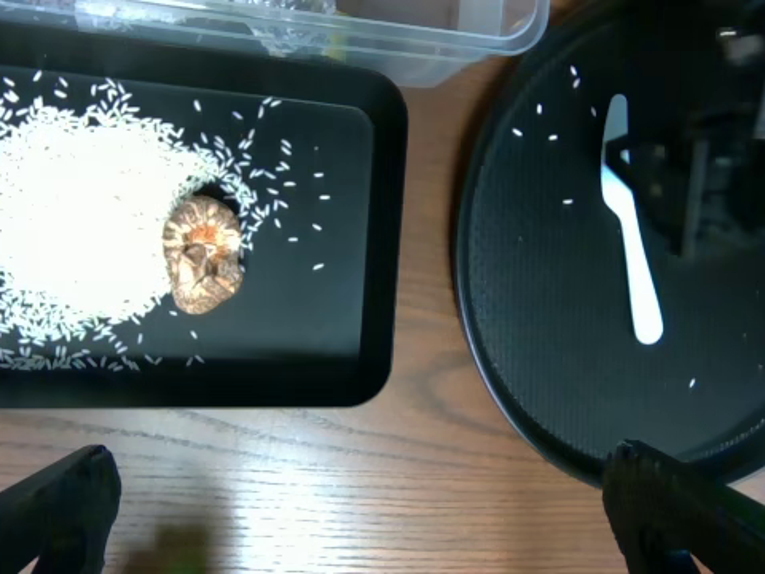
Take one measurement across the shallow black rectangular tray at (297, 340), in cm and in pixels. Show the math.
True size ≈ 19.5 cm
Edges: (127, 39), (127, 405)
Size in the image = 405 - 39 = 366 px
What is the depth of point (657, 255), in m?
0.373
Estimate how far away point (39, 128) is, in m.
0.279
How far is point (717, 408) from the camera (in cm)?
39.5
